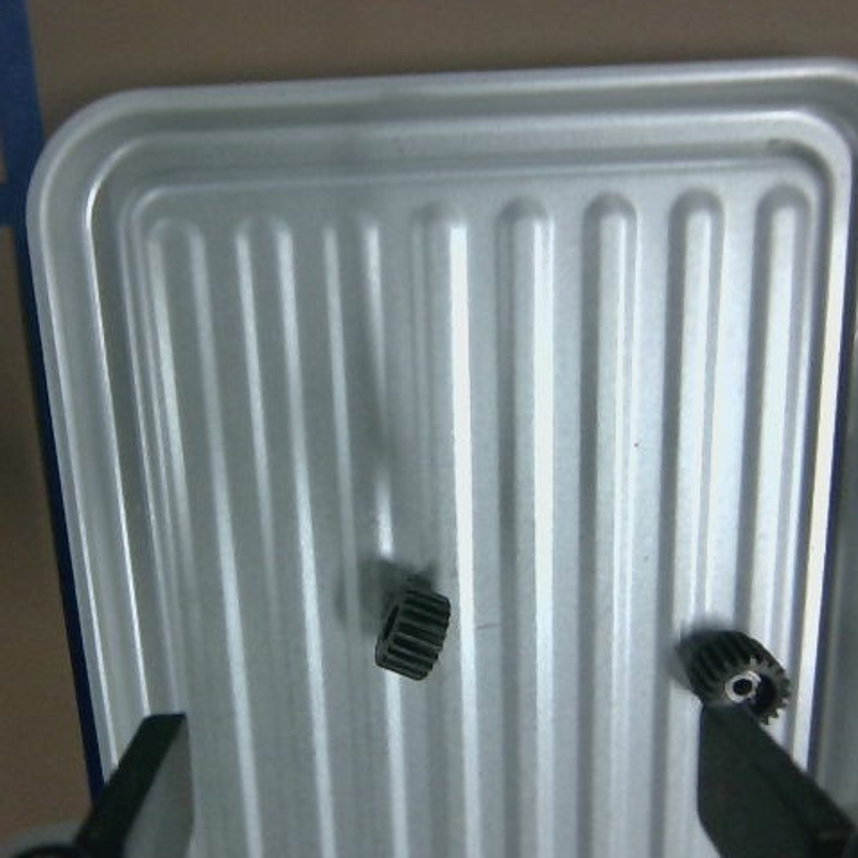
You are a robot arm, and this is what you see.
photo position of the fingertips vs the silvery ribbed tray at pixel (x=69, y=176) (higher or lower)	Lower.
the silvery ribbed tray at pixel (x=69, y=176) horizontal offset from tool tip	Left by 8cm.
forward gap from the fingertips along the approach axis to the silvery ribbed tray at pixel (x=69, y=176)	3cm.
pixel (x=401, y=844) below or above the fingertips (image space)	Below.
